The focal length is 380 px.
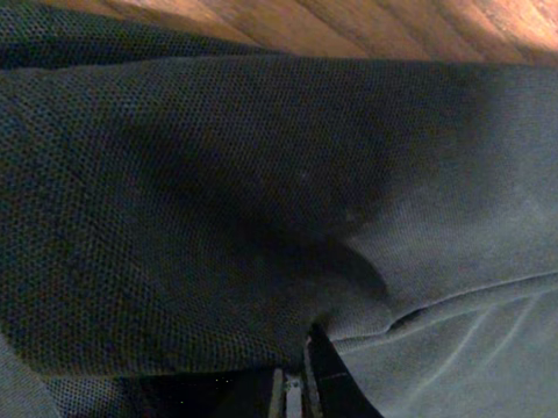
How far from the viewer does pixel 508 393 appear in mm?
171

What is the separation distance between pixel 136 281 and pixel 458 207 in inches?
3.61

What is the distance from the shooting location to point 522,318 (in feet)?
0.51

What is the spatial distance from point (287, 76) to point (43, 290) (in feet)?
0.21

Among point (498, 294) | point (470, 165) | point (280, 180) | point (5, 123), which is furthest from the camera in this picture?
point (498, 294)

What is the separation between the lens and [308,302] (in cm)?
9.5

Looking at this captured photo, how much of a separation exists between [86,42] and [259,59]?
3.8 centimetres

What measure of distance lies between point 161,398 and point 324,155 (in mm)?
68

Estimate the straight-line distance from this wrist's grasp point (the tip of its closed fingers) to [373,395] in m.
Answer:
0.07

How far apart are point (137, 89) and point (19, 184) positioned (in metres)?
0.03

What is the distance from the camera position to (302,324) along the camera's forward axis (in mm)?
89

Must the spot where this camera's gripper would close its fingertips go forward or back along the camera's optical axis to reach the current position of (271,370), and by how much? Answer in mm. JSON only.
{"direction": "back", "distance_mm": 25}

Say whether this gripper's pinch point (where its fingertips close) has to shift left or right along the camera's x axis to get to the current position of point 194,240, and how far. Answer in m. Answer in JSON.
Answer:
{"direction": "left", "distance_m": 0.021}

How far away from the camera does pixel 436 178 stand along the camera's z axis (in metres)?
0.11

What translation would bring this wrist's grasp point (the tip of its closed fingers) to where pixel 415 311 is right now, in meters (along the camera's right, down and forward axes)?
(0.046, 0.003, 0.038)

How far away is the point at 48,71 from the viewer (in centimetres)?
7.2

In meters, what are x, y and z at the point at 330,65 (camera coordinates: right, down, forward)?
(0.012, -0.035, 0.090)

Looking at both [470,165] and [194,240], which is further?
[470,165]

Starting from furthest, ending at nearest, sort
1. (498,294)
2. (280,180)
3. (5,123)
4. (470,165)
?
(498,294)
(470,165)
(280,180)
(5,123)

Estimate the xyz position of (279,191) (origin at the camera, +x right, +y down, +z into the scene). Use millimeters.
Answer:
(0, -4, 91)

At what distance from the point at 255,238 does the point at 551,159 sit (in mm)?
103

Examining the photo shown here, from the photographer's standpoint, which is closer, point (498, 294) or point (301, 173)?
point (301, 173)

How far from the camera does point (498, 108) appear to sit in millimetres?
110

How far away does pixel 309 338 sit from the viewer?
8.4 centimetres

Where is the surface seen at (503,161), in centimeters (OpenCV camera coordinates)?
(7.0, -1.5, 11.4)

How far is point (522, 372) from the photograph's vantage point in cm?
16.8
